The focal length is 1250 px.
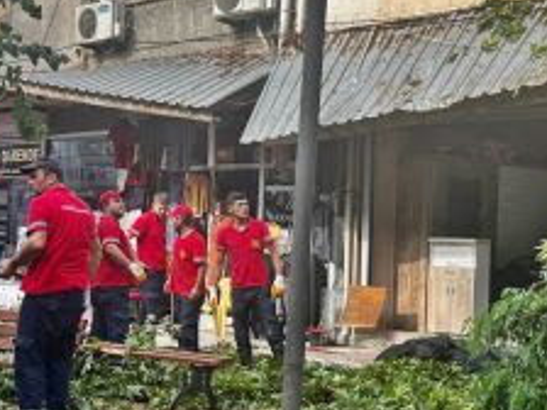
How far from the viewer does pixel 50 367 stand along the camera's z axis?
8.02 metres

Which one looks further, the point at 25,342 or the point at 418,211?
the point at 418,211

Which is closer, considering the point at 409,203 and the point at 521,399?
the point at 521,399

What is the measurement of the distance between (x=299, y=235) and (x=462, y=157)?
24.7 feet

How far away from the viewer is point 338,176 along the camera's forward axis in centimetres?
1629

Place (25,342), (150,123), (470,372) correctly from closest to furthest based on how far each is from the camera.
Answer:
(25,342), (470,372), (150,123)

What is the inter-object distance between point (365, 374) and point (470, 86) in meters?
3.29

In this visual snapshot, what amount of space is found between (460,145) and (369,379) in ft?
15.8

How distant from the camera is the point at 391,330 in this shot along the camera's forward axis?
51.8ft

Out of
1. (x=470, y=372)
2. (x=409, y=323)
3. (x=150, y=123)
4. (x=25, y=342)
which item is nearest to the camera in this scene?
(x=25, y=342)

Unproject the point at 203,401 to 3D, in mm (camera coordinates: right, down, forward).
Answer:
(-569, 1621, 10294)

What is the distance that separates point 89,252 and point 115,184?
11.0 meters

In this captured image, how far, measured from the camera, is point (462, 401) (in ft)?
33.0

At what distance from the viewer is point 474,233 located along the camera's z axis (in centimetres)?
1603

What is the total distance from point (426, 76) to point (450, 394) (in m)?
4.68

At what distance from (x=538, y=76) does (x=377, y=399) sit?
4007 millimetres

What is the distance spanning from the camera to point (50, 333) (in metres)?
7.92

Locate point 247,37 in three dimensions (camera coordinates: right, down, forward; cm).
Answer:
(-37, -231, 1764)

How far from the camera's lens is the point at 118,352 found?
1008cm

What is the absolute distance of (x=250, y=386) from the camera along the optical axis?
11.2 meters

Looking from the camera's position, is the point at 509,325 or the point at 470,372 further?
the point at 470,372

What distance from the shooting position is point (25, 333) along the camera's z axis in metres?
7.89

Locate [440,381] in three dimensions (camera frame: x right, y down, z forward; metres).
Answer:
(1.52, 1.63, 11.75)
